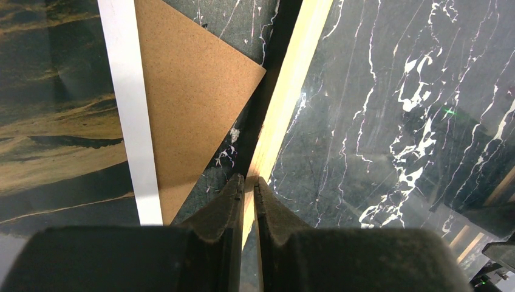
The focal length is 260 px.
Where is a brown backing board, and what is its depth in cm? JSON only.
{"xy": [203, 78], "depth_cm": 12.5}
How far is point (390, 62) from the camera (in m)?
0.165
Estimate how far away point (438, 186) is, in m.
0.261
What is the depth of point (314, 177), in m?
0.194
